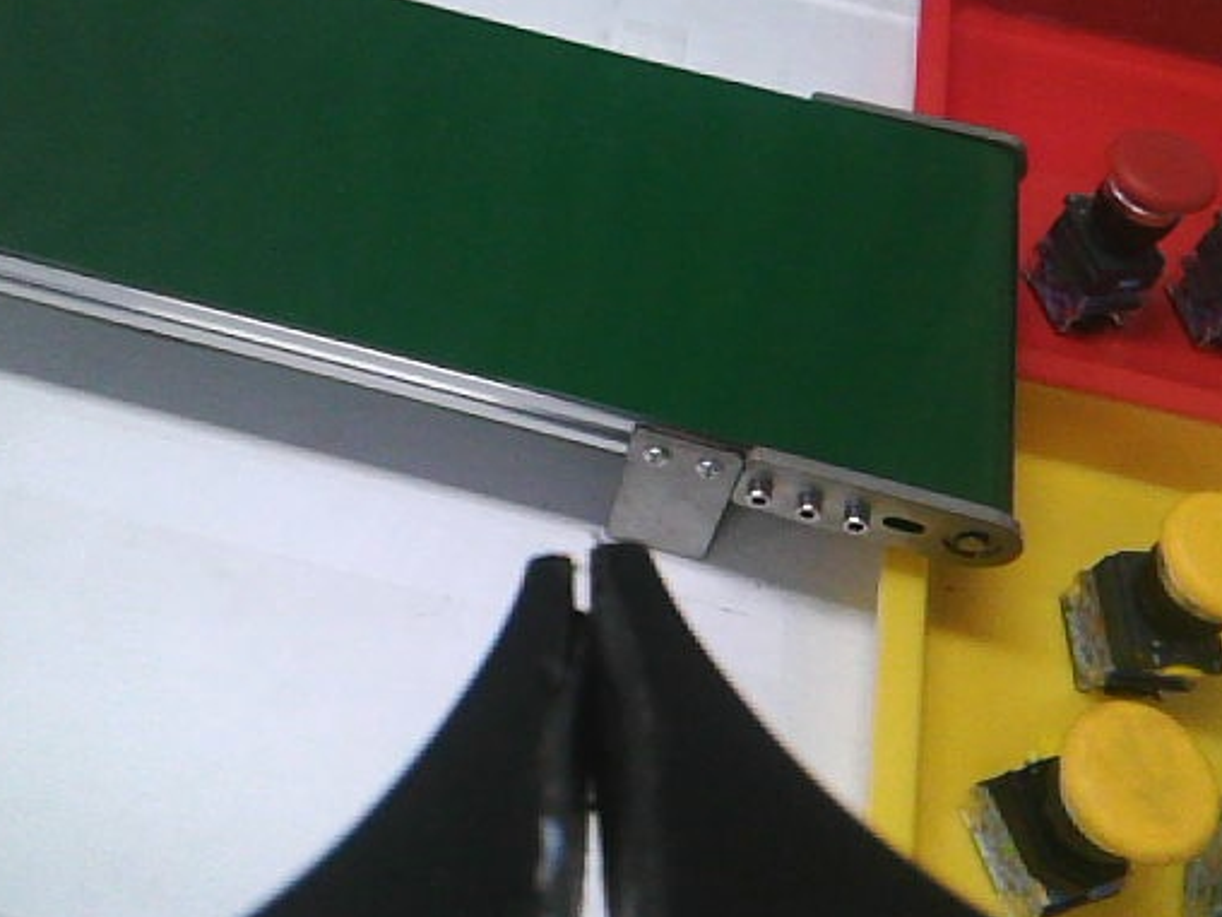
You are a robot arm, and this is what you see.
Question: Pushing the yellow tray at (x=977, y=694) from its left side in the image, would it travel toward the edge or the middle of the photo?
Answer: the edge

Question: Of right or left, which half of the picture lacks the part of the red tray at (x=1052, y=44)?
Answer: left

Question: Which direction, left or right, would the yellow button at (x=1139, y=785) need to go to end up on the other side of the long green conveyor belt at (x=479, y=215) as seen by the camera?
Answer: left

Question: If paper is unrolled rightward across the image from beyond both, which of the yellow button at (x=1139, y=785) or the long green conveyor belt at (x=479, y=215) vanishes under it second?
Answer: the yellow button

